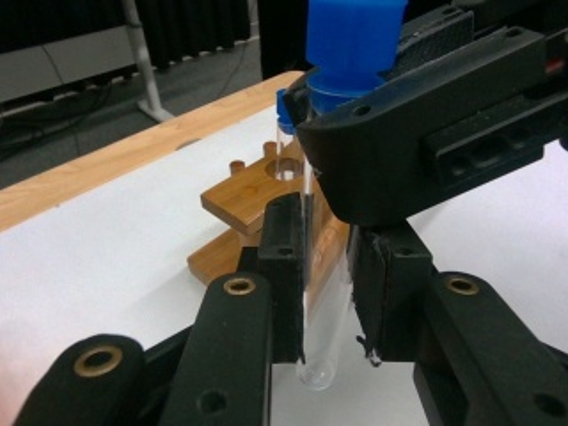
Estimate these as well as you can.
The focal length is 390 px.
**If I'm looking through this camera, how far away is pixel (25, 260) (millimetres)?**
That's 283 millimetres.

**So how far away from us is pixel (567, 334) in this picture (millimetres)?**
Somewhere near 225 millimetres.

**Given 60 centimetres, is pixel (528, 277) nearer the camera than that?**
yep

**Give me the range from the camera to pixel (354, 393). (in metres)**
Close to 0.203 metres.

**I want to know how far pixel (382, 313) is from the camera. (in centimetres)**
Close to 7.4 centimetres.

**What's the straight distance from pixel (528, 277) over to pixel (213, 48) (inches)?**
Just about 96.8 inches.

